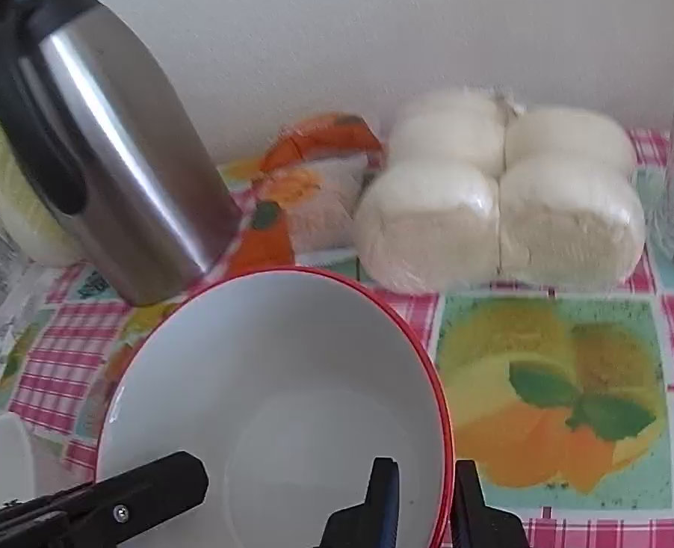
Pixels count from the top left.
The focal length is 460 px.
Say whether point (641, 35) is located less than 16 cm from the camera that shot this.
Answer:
no
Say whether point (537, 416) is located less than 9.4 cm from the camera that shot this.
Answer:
no
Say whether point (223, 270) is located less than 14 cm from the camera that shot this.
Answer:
no
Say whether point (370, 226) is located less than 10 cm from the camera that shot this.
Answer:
no
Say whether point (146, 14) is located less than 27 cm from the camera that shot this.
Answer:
no
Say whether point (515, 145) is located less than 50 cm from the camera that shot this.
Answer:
yes
